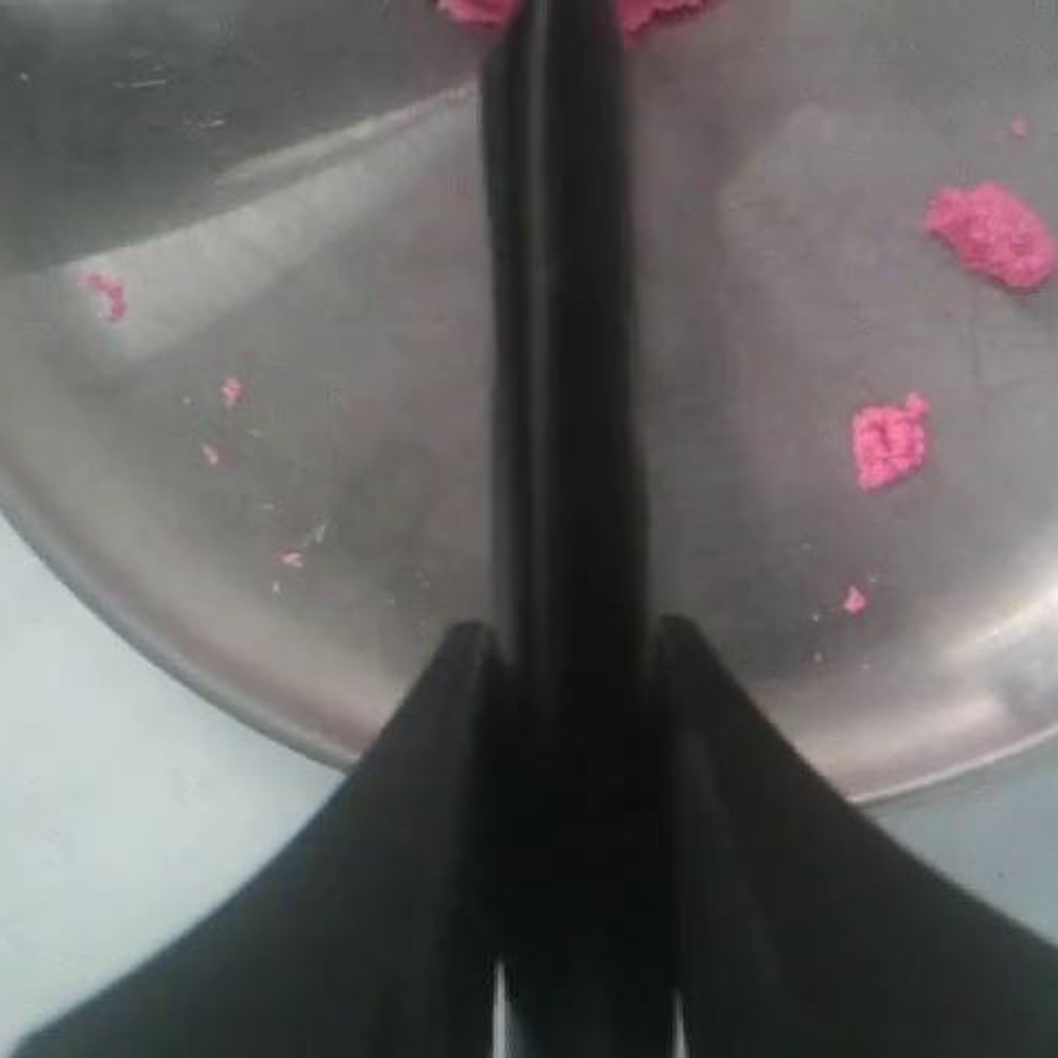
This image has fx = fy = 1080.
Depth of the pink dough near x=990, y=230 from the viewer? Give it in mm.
About 168 mm
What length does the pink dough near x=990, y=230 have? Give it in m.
About 0.020 m
